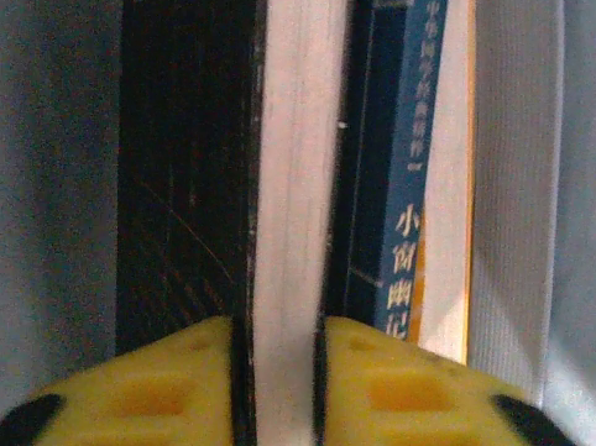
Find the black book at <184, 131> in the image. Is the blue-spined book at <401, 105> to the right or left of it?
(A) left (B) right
B
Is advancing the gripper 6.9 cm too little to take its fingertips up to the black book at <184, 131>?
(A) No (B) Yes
A
